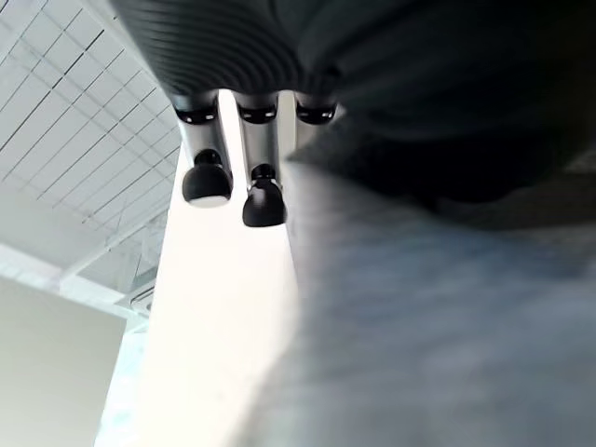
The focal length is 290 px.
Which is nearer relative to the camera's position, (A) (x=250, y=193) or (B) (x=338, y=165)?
(B) (x=338, y=165)

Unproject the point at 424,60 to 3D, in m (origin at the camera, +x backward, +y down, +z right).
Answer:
(-0.043, -0.027, 0.018)

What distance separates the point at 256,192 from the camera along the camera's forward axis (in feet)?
0.32

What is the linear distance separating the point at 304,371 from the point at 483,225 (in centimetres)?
4.9

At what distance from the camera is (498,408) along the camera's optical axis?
0.189 feet

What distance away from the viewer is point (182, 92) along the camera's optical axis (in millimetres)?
69

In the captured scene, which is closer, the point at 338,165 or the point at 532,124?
the point at 532,124

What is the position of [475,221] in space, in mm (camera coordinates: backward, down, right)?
(-63, -4, 37)

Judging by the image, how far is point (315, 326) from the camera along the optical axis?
65 millimetres

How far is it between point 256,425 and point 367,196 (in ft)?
0.20

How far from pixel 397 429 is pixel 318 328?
1.03 inches

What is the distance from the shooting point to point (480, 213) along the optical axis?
6.3 cm

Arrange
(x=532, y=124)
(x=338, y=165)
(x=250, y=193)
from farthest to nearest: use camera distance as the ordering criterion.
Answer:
(x=250, y=193), (x=338, y=165), (x=532, y=124)

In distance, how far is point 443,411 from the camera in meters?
0.06

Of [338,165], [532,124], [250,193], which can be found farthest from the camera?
[250,193]

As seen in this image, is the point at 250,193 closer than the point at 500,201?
No

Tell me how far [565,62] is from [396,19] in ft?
0.08

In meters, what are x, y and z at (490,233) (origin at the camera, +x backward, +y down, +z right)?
(-0.061, -0.002, 0.039)

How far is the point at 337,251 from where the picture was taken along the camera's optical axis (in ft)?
0.23

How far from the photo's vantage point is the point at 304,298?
2.69 inches

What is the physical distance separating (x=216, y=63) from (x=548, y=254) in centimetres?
7.4

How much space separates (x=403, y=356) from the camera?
56 mm
